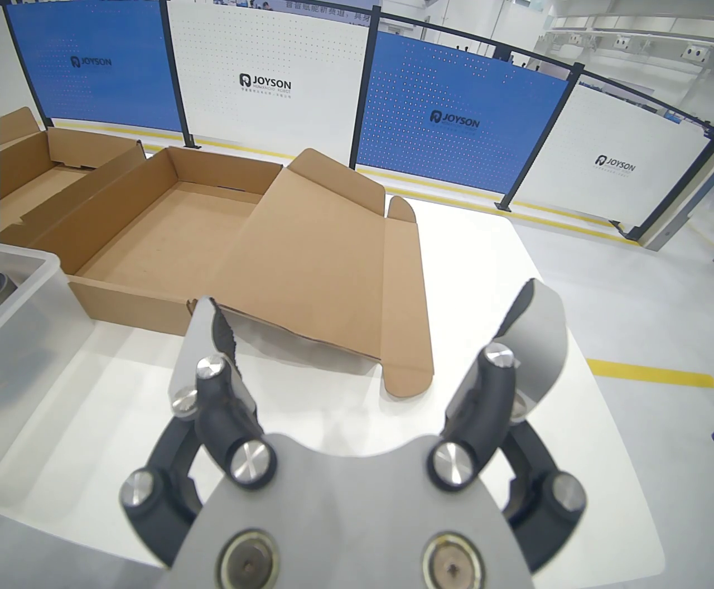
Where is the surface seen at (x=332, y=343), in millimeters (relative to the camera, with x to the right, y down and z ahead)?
(-25, 62, 283)

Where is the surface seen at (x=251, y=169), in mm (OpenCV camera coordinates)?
(-189, -208, 477)

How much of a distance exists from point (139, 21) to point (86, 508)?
2927mm

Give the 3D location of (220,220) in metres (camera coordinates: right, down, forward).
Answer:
(-0.225, -0.107, 0.437)

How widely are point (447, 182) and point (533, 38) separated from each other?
1.424m

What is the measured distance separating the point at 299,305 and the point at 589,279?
2.298 m

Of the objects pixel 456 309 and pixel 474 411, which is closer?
pixel 474 411

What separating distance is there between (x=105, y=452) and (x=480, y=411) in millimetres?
305

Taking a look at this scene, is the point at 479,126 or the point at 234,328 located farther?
the point at 479,126

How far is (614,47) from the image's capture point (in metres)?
1.865

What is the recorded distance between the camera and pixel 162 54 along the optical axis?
6.097 feet

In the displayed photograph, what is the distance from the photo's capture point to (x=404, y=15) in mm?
1990

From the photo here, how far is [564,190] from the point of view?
228.1 cm

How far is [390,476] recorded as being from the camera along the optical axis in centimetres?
5.6

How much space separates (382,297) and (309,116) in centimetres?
227.7

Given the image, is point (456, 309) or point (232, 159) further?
point (232, 159)

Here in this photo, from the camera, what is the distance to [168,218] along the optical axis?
1.376 feet

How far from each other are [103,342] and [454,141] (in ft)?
8.143

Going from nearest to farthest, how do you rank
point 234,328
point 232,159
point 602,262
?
point 234,328, point 232,159, point 602,262

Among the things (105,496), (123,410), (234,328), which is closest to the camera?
(105,496)

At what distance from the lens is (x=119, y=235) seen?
378 millimetres

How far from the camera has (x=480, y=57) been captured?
1.729 metres

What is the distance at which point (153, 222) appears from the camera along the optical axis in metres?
0.408
